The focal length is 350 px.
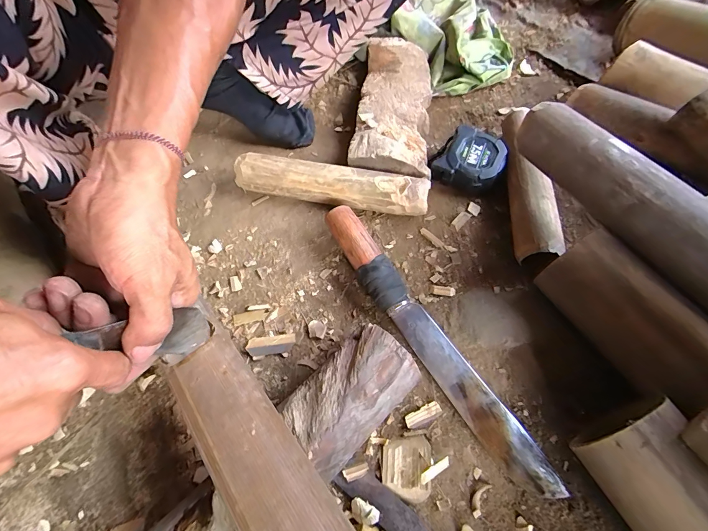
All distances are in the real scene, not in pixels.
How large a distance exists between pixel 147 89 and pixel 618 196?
361mm

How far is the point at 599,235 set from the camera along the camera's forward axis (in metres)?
0.319

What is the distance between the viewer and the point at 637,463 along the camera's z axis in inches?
9.73

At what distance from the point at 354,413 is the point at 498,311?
0.591 ft

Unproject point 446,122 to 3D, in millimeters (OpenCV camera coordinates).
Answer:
(146, -225, 554)

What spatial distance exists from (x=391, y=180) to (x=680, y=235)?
0.877 feet

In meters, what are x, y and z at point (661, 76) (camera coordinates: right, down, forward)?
(0.386, -0.238, 0.442)

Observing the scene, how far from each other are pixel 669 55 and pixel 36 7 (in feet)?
2.175

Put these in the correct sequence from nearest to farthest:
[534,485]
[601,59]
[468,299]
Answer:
[534,485], [468,299], [601,59]

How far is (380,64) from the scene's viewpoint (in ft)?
1.891

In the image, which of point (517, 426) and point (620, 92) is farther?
point (620, 92)

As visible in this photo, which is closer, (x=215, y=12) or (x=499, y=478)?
(x=215, y=12)

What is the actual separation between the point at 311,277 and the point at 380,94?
0.305 m

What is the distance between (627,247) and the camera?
31.3 cm

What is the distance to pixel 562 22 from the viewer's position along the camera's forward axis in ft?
2.091

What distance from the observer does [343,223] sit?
1.313ft

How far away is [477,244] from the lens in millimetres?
438

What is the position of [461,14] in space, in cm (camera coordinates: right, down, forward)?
(18.5, -43.1, 60.4)

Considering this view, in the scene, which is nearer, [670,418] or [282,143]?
[670,418]

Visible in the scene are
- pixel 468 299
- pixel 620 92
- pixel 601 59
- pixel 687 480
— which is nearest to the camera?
pixel 687 480

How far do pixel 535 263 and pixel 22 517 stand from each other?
53.9cm

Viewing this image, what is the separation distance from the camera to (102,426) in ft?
1.104

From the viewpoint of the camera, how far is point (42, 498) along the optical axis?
1.010 ft
